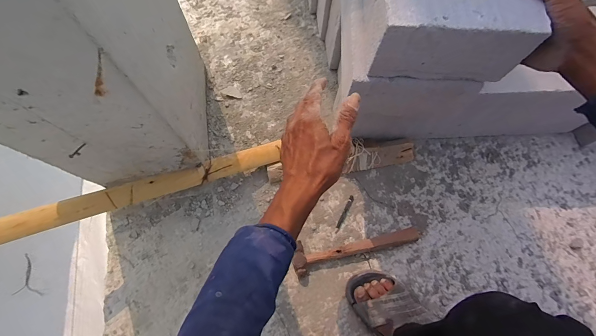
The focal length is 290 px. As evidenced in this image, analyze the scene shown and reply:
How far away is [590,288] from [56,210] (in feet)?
3.627

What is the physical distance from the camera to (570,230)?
69.4 centimetres

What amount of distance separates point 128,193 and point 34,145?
0.155 meters

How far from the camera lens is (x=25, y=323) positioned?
3.302ft

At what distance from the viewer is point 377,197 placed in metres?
0.699

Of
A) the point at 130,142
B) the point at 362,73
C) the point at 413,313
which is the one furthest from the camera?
the point at 413,313

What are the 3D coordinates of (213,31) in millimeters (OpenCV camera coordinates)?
(-240, -387, 836)

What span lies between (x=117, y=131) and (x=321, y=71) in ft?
1.766

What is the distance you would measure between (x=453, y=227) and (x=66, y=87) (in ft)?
2.450

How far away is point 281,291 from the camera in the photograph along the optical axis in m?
0.631

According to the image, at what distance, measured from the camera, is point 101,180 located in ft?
2.081

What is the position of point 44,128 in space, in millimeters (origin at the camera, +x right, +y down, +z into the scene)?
(-356, -56, 411)

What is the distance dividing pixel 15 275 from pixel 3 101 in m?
0.967

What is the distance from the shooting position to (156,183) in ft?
1.909

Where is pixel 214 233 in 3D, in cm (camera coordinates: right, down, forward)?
(-18.8, 14.7, 65.6)

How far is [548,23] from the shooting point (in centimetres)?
35.3

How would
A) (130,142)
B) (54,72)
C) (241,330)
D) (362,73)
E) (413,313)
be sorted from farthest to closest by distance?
(413,313), (130,142), (362,73), (54,72), (241,330)

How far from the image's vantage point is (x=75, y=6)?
0.823 feet

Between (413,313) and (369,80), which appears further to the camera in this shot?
(413,313)

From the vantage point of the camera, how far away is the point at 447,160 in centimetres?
73.3

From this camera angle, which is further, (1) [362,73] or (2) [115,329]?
(2) [115,329]

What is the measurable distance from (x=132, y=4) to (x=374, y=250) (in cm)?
59.9

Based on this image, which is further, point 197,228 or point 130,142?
point 197,228
